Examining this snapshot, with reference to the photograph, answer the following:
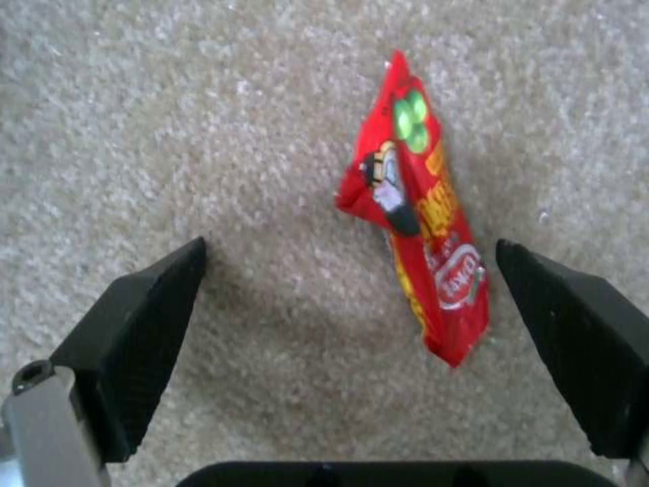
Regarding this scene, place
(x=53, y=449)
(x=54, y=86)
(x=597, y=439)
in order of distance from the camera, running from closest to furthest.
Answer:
(x=53, y=449) → (x=597, y=439) → (x=54, y=86)

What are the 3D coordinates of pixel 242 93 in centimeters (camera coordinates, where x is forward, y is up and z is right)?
(11.3, 3.9, -2.8)

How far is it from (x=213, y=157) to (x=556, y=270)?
108mm

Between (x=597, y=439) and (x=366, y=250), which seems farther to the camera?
(x=366, y=250)

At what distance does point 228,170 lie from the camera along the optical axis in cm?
11.3

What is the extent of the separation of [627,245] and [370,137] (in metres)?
0.099

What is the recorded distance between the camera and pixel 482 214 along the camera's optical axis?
0.116 metres

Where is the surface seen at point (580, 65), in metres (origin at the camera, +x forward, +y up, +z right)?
(0.116, 0.048, 0.091)

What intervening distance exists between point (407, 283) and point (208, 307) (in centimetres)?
6.8

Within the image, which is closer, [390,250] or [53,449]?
[53,449]

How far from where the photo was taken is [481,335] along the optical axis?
116mm

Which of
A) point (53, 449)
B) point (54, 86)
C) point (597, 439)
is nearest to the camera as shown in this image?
point (53, 449)

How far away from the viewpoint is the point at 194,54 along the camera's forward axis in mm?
112

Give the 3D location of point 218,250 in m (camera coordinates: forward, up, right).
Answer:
(0.113, -0.002, -0.037)

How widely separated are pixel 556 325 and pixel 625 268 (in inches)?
2.16

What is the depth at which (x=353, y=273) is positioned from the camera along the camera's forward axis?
115mm

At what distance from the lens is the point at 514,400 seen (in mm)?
117

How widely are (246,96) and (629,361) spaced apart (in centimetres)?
11.6

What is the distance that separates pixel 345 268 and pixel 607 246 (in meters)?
0.094

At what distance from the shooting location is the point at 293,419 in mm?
115

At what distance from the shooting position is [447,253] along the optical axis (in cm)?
10.8

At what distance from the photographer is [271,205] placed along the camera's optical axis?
0.114 m

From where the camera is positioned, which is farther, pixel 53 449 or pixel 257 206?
pixel 257 206
